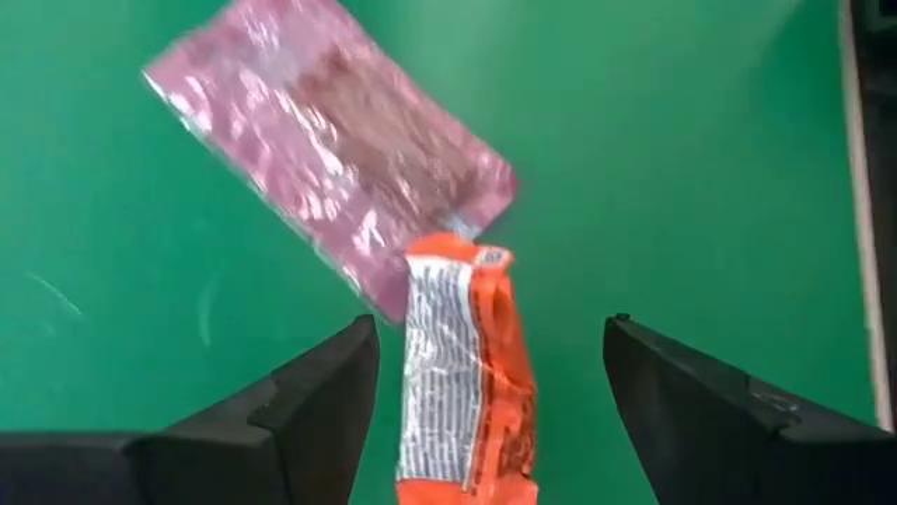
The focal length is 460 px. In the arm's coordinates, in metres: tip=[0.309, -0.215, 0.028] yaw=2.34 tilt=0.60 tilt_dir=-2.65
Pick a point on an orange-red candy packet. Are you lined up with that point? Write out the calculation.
Orange-red candy packet: at (463, 386)
Where the gripper would land, going straight down: (483, 338)
Error right in the image ≈ -0.004 m
Error up in the image ≈ -0.013 m
Image right, in the arm's axes = (cos(yaw), sin(yaw)) = (cos(2.34), sin(2.34)) = (-0.696, 0.718)
Image up, in the arm's axes = (-sin(yaw), cos(yaw)) = (-0.718, -0.696)
Move = error right × image right + error up × image up = -0.004 × (-0.696, 0.718) + (-0.013) × (-0.718, -0.696) = (0.012, 0.006) m
New position = tip + move = (0.309, -0.215) + (0.012, 0.006) = (0.321, -0.209) m
Length of the move = √(0.012² + 0.006²) = 0.013 m
Lined up (within 0.02 m)? 0.013 < 0.02, so yes
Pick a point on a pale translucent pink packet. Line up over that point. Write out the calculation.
Pale translucent pink packet: at (330, 155)
Where the gripper would land, going straight down: (483, 338)
Error right in the image ≈ -0.044 m
Error up in the image ≈ 0.058 m
Image right, in the arm's axes = (cos(yaw), sin(yaw)) = (cos(2.34), sin(2.34)) = (-0.696, 0.718)
Image up, in the arm's axes = (-sin(yaw), cos(yaw)) = (-0.718, -0.696)
Move = error right × image right + error up × image up = -0.044 × (-0.696, 0.718) + 0.058 × (-0.718, -0.696) = (-0.011, -0.072) m
New position = tip + move = (0.309, -0.215) + (-0.011, -0.072) = (0.298, -0.287) m
Length of the move = √((-0.011)² + (-0.072)²) = 0.073 m
Lined up before moving (within 0.02 m)? 0.073 ≥ 0.02, so no
